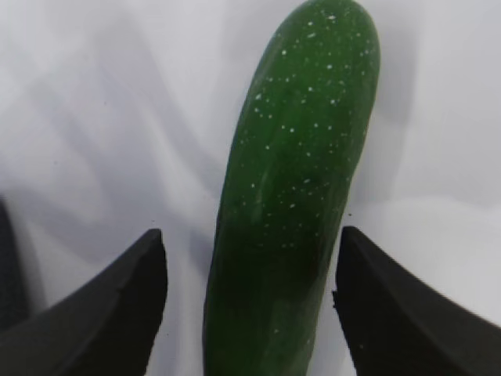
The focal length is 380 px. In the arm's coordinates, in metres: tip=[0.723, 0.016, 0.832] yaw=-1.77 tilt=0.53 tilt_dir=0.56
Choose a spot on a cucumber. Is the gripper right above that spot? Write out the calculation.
Cucumber: at (301, 128)
Spot straight below the gripper: (257, 248)
Gap right in the picture ≈ 0.014 m
Gap up in the picture ≈ 0.040 m
Picture right, in the arm's axes = (cos(yaw), sin(yaw)) = (cos(-1.77), sin(-1.77)) = (-0.198, -0.980)
Picture up, in the arm's axes = (-sin(yaw), cos(yaw)) = (0.980, -0.198)
Move = gap right × picture right + gap up × picture up = 0.014 × (-0.198, -0.980) + 0.040 × (0.980, -0.198) = (0.036, -0.022) m
Goal = tip + move = (0.723, 0.016) + (0.036, -0.022) = (0.759, -0.006) m
Length of the move = √(0.036² + (-0.022)²) = 0.042 m
Lined up (within 0.02 m)? 0.042 ≥ 0.02, so no
